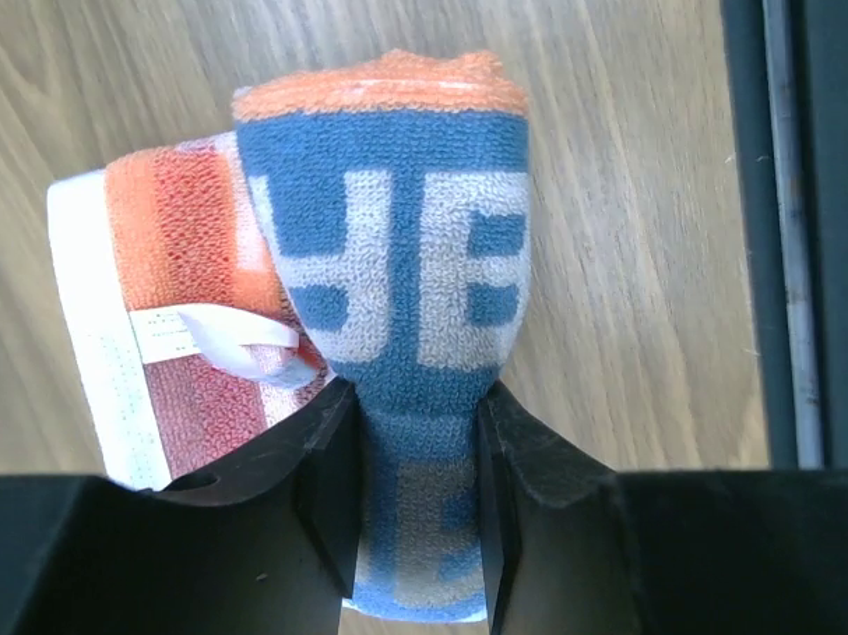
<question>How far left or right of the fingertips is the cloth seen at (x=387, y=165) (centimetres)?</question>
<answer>left 0.5 cm</answer>
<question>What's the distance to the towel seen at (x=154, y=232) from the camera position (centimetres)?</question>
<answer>13.1 cm</answer>
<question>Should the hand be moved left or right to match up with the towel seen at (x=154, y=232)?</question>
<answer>left</answer>
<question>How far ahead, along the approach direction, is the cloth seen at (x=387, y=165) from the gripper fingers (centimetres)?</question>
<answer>0.8 cm</answer>
